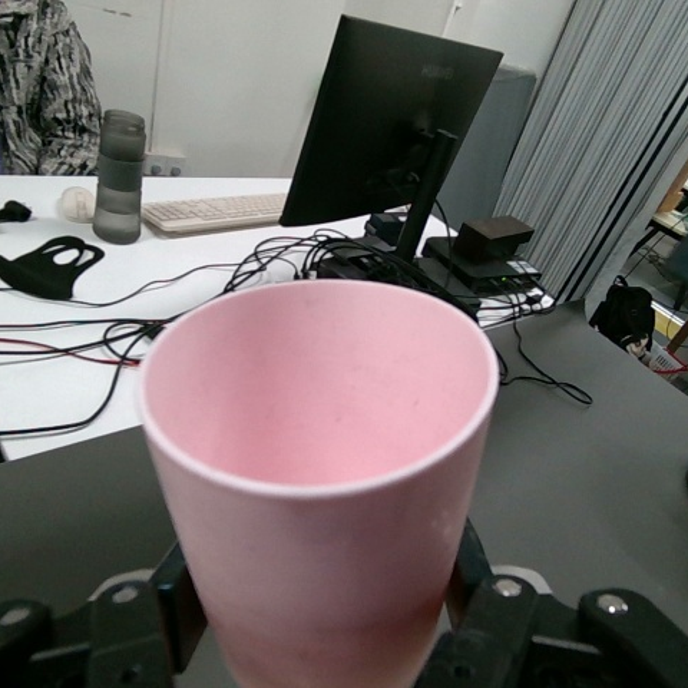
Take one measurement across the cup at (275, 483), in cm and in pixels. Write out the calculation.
Physical size ≈ 5.7 cm
Opposite edges: (161, 483), (473, 483)
Apparent size = 473 - 161 = 312 px
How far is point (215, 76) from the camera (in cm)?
225.6
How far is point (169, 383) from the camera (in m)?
0.116
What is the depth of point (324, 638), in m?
0.106
